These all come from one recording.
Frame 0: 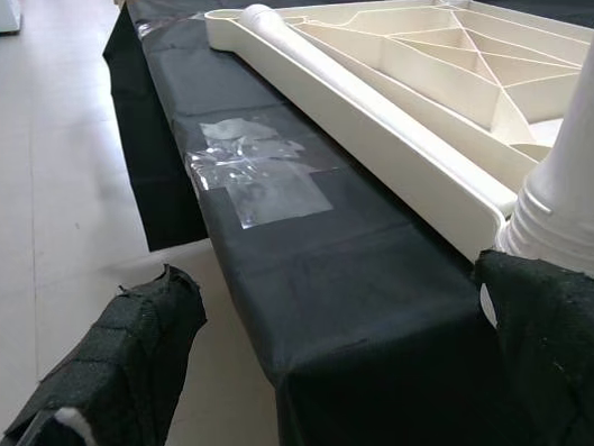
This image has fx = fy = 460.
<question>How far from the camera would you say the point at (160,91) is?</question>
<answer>~17.8 in</answer>
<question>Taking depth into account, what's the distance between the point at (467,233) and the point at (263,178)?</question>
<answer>~5.2 in</answer>
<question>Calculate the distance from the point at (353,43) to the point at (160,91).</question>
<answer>~7.9 in</answer>
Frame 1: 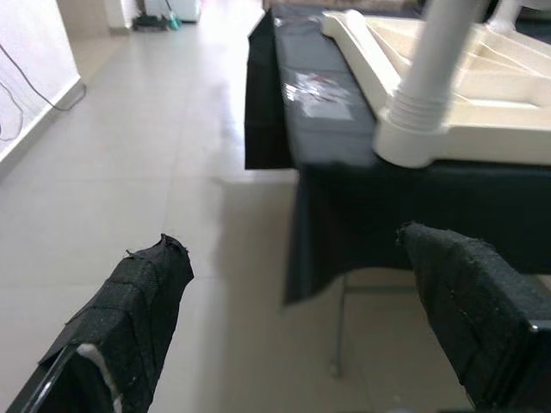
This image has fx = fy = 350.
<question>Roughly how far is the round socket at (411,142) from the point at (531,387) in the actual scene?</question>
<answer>~10.5 in</answer>
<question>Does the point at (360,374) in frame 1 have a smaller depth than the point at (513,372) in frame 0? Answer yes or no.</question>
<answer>no</answer>
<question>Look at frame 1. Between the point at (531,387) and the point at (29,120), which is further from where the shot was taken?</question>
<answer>the point at (29,120)</answer>
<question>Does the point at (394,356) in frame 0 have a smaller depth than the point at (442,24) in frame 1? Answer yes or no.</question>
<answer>yes</answer>
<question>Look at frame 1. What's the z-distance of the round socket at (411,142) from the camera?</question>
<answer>~12.0 in</answer>
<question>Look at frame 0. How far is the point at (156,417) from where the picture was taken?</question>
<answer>~3.1 in</answer>
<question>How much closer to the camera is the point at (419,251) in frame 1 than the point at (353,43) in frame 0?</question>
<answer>14.8 in</answer>
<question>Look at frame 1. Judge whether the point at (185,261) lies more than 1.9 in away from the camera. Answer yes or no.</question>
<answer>yes</answer>
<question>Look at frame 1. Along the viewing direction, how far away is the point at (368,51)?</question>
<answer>~18.4 in</answer>
